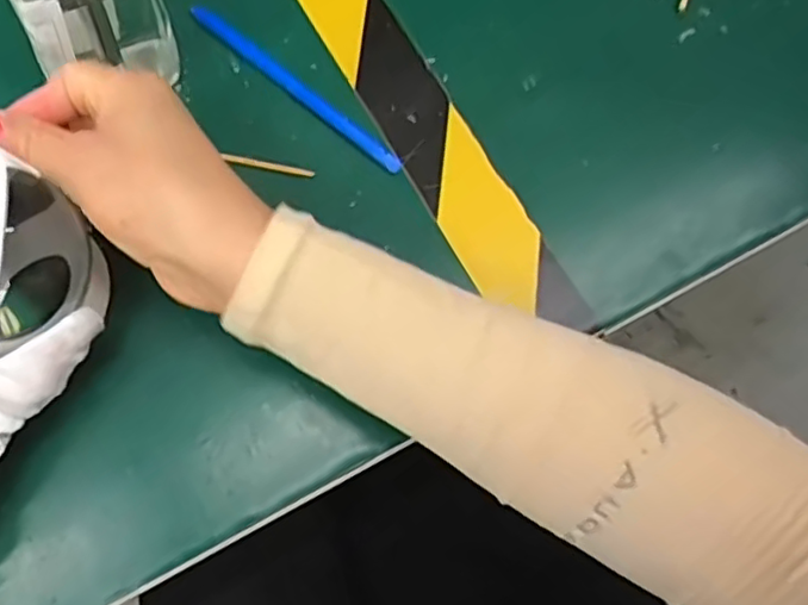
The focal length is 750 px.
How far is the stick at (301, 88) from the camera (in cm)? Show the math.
Edge pixels: (192, 7), (400, 171)
Real size ~ 12.7 cm
Size in the image = sqrt((400 - 192)**2 + (171 - 7)**2) = 265 px
Depth = focal length * real size / size in the image = 750 * 12.7 / 265 = 35.9 cm
